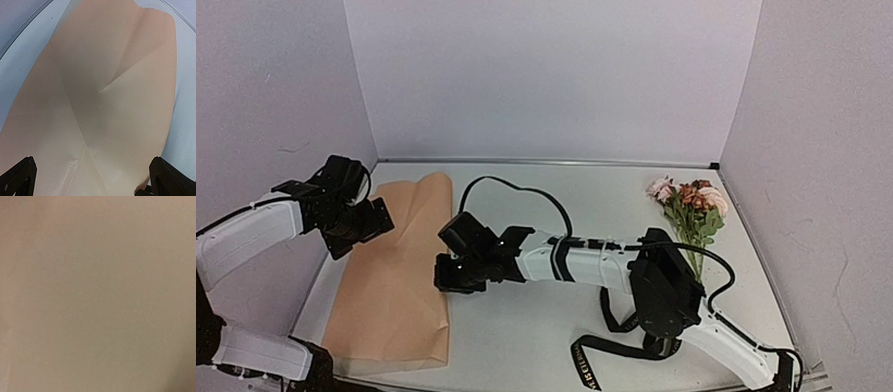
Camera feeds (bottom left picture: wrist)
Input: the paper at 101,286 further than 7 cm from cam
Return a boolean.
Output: true
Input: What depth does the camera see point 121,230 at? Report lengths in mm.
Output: 147 mm
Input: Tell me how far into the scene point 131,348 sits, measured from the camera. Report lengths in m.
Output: 0.133 m
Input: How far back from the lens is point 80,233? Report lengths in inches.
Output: 6.5 in
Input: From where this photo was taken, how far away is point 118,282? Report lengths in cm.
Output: 14.3 cm
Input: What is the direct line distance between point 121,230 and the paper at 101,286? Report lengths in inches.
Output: 1.1 in
